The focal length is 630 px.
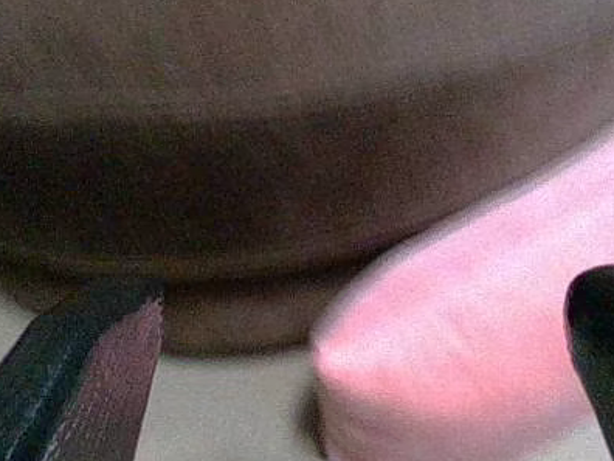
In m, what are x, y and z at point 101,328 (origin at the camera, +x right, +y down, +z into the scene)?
(-0.025, 0.012, 0.076)

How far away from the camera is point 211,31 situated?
0.23 m

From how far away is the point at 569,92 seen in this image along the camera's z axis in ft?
0.91

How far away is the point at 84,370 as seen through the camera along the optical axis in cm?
7.0

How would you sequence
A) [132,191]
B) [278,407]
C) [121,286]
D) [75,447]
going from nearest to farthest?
[75,447]
[121,286]
[132,191]
[278,407]

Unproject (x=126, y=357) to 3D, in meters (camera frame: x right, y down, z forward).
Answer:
(-0.024, 0.017, 0.084)

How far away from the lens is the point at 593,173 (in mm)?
342

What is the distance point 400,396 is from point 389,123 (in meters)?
0.12

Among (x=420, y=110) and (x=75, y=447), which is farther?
(x=420, y=110)

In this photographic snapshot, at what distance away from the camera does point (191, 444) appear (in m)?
0.50

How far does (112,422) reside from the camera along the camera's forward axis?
79 millimetres

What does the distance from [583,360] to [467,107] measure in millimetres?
173

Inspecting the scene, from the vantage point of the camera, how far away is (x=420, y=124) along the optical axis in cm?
25.6

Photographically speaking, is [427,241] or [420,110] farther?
[427,241]

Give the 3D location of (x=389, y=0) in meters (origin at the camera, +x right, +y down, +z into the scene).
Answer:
(0.030, -0.083, 0.228)

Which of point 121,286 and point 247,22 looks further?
point 247,22

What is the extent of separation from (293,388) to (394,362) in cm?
25.3

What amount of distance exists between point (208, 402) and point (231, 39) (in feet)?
1.17

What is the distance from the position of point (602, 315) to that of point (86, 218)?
0.845 feet

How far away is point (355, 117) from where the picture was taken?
0.24 metres

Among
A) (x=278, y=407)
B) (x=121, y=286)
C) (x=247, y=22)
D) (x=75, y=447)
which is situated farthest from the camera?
(x=278, y=407)

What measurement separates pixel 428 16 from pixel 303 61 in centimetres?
4.9

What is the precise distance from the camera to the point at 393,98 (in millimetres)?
240
